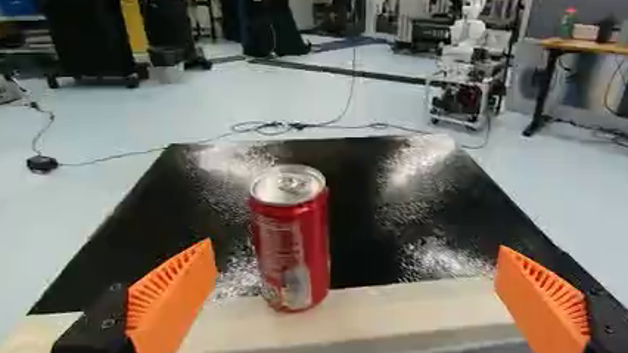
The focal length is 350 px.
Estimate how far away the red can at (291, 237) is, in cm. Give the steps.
Actual span ≈ 5.5 cm
Opposite edges: (252, 238), (327, 237)
Span in the image = √((327 - 252)² + (238 - 237)²) = 75 px
Distance = focal length · actual span / span in the image = 350 · 5.5 / 75 = 25.7 cm
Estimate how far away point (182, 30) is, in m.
4.256
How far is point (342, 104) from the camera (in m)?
3.457
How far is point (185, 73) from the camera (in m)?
4.434
